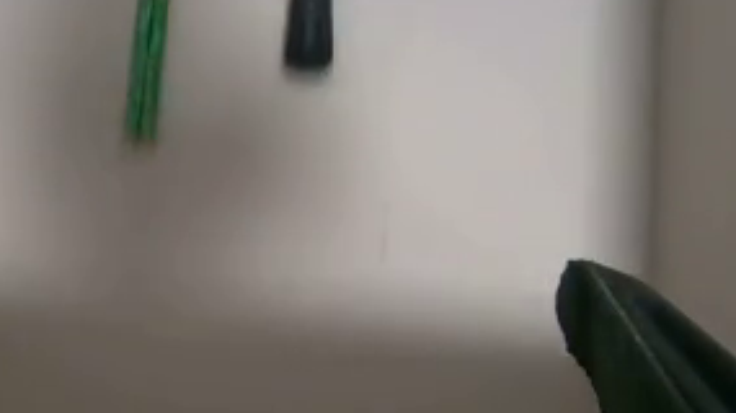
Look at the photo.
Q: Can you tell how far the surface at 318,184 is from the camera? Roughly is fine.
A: 15 inches
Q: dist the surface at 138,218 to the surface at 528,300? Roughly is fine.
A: 7 inches
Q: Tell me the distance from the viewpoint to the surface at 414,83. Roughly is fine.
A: 15 inches
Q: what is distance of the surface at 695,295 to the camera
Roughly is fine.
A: 13 inches
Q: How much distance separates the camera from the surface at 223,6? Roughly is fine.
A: 15 inches
